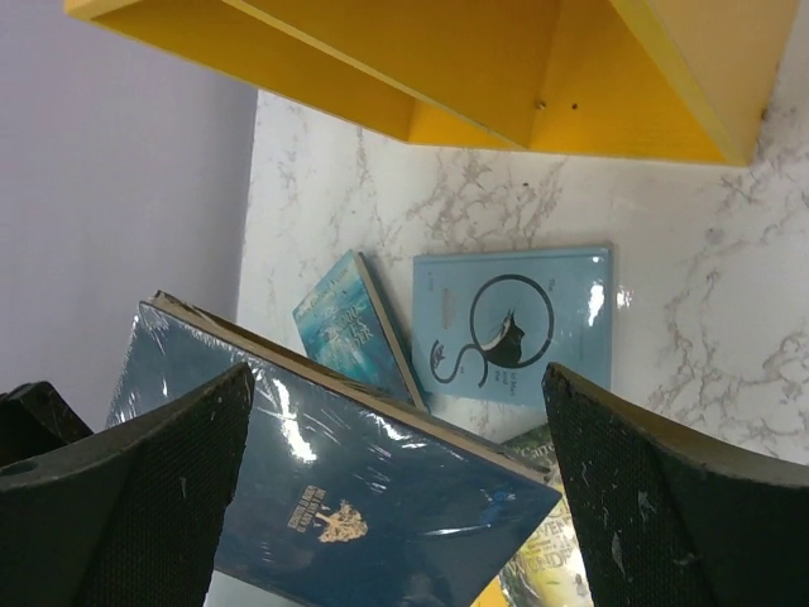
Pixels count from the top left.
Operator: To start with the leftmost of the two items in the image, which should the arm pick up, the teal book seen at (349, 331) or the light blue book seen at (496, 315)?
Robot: the teal book
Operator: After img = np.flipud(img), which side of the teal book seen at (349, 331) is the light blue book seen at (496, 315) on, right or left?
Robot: right
